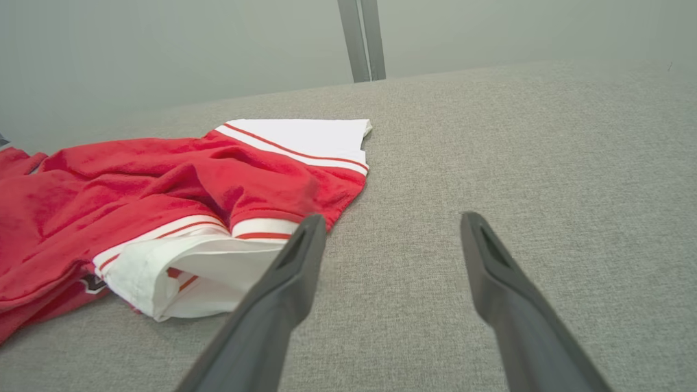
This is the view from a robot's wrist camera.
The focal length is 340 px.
depth at the point at (x=564, y=221)	22.6 cm
nearer to lens (the point at (x=284, y=121) / the point at (x=169, y=273))	the point at (x=169, y=273)
the point at (x=689, y=14) distance from viewpoint	58.3 cm
the point at (x=51, y=337) distance to camera	24.6 cm
sensor-to-point at (x=432, y=207) distance	25.6 cm
